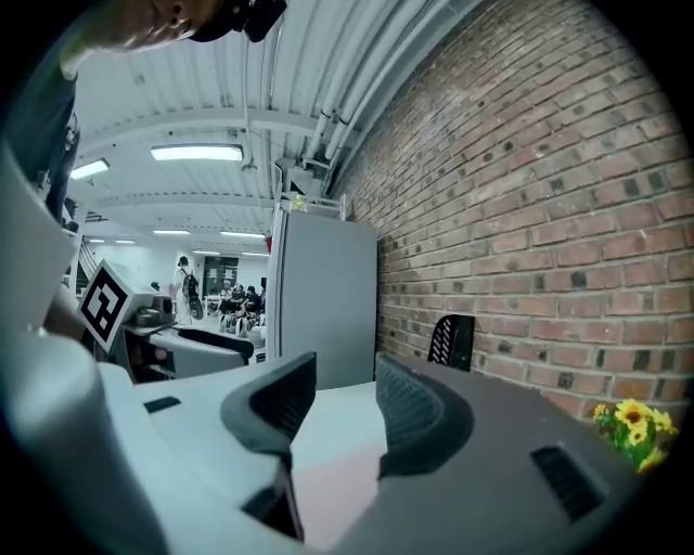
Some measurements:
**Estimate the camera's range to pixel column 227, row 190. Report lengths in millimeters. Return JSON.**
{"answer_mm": 2413}

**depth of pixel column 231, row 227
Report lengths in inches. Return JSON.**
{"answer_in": 144.7}

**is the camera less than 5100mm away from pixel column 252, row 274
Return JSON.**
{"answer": true}

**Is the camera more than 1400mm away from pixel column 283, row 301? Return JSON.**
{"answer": false}

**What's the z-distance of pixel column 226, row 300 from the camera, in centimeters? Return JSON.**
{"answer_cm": 351.0}

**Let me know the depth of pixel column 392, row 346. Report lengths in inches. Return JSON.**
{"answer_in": 31.8}

